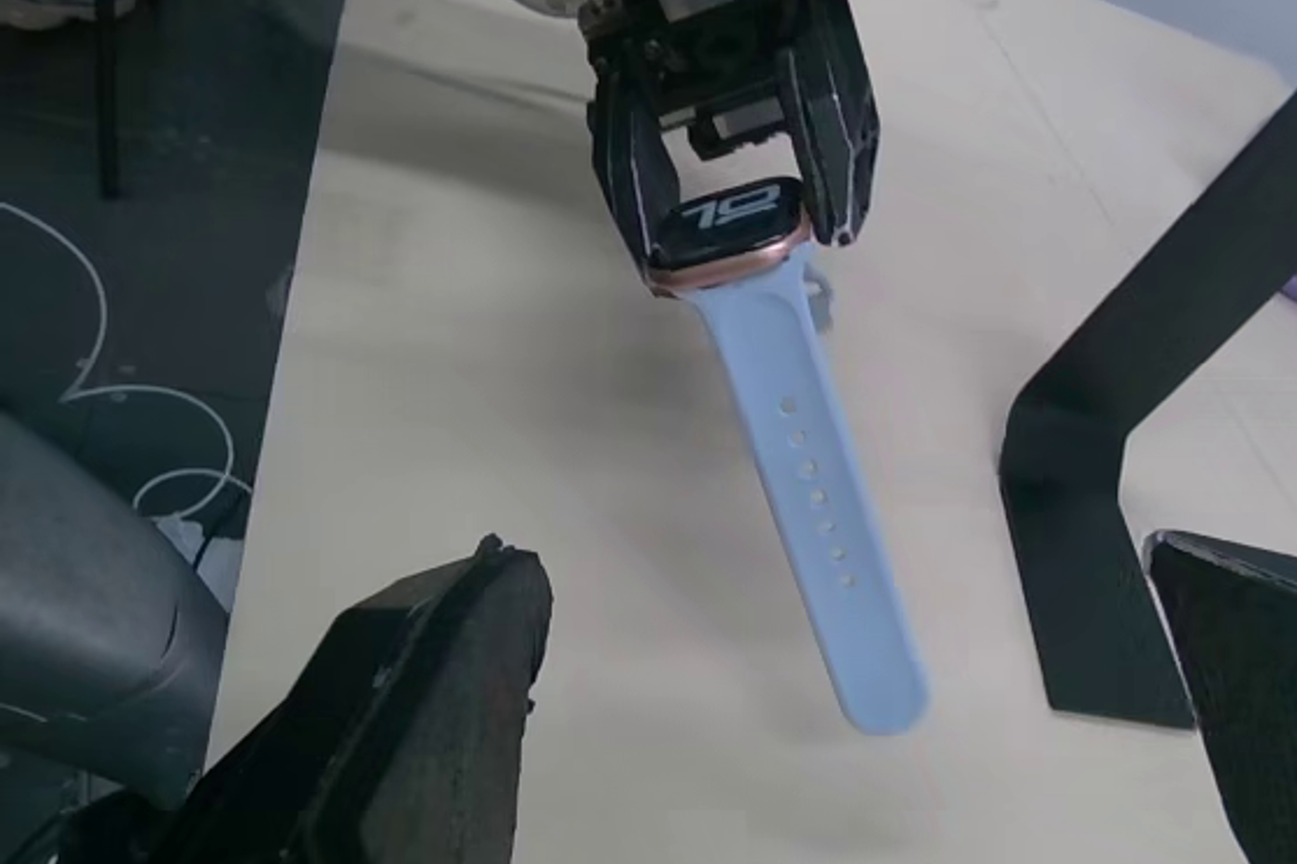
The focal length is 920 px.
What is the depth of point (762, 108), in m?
0.249
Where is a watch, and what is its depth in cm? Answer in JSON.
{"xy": [732, 252], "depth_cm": 18.5}
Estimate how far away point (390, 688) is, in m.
0.066
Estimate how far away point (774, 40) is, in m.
0.233
